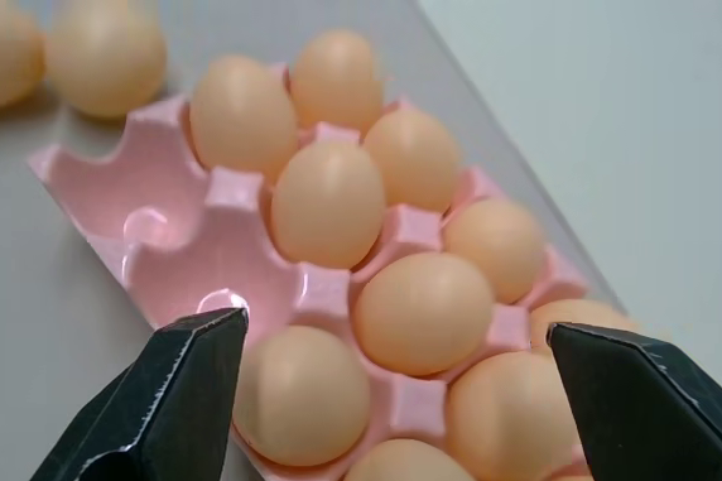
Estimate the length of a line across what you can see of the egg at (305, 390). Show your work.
Physical size ≈ 3.6 cm
Endpoints: (291, 466), (317, 329)
Size in the image = √((317 − 291)² + (466 − 329)²) = 139 px
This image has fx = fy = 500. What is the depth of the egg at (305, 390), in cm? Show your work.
Distance from the camera = focal length × physical size / size in the image = 500 × 3.6 / 139 = 12.9 cm
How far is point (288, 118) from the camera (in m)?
0.18
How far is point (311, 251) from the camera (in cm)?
16.0
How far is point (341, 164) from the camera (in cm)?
16.1
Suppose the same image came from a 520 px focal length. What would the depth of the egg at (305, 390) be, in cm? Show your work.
Distance from the camera = focal length × physical size / size in the image = 520 × 3.6 / 139 = 13.5 cm
